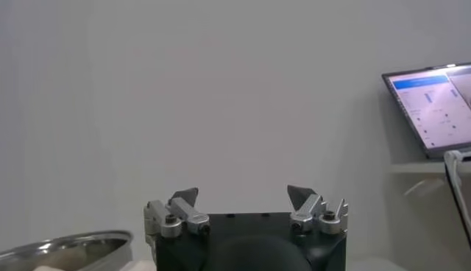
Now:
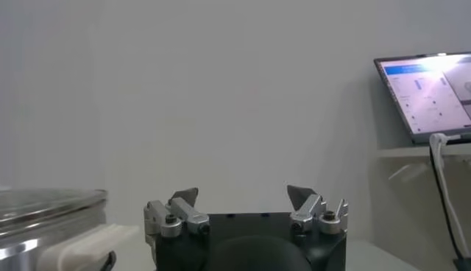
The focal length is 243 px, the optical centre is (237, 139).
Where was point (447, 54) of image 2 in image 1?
[456, 65]
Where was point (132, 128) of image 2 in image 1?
[147, 153]
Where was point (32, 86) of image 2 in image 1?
[53, 116]
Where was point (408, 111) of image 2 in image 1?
[419, 125]
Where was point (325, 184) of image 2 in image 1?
[339, 201]
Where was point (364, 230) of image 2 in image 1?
[382, 247]
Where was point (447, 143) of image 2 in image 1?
[463, 160]
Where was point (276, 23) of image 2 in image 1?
[283, 45]
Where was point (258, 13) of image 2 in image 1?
[265, 36]
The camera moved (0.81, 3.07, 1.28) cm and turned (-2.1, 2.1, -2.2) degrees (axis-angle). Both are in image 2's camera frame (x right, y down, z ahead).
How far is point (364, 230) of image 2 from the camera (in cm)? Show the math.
Match in image 1: (382, 247)
Lens distortion: small
Corrected for the turn = (382, 247) rotated by (2.1, -2.1, 2.2) degrees = (364, 240)
Disparity in y = 240 − 230 = 10 px
Pixels from centre = 240 − 139 = 101 px
Depth = (focal length × move down − pixels from centre × move ahead) / disparity = (243 × 3.07 − 101 × 1.28) / 10 = (746.01 − 129.28) / 10 = 616.73 / 10 = 61.7 cm
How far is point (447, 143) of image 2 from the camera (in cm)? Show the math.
Match in image 1: (463, 160)
Lens distortion: small
Corrected for the turn = (463, 160) rotated by (2.1, -2.1, 2.2) degrees = (446, 159)
Disparity in y = 159 − 143 = 16 px
Pixels from centre = 159 − 139 = 20 px
Depth = (focal length × move down − pixels from centre × move ahead) / disparity = (243 × 3.07 − 20 × 1.28) / 16 = (746.01 − 25.6) / 16 = 720.41 / 16 = 45.0 cm
